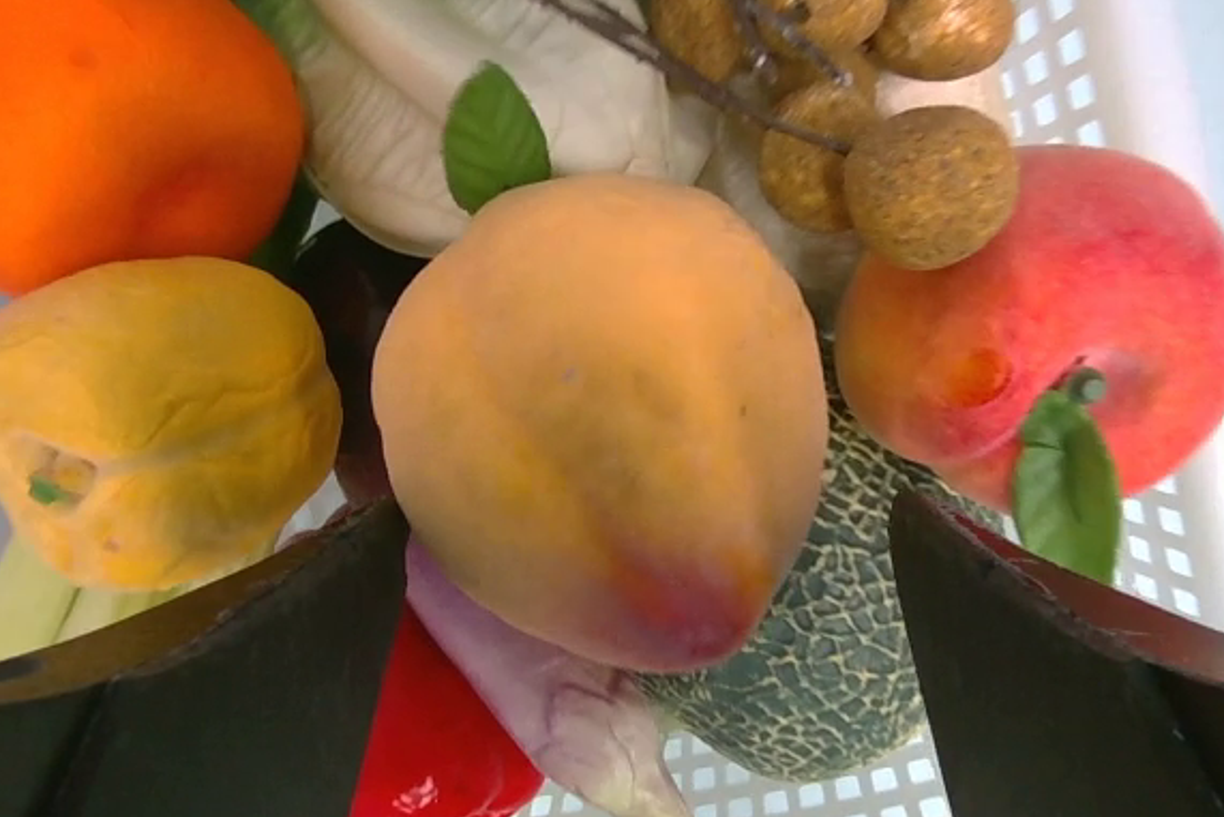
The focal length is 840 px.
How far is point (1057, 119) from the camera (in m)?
0.196
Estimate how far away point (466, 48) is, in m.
0.155
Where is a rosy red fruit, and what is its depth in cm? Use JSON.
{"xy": [1081, 301], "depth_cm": 13.5}
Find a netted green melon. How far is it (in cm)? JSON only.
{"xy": [824, 633], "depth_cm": 17.2}
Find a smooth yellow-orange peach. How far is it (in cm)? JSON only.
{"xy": [599, 408], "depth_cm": 11.6}
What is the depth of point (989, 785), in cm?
10.6
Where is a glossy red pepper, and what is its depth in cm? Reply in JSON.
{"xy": [427, 773], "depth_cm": 18.0}
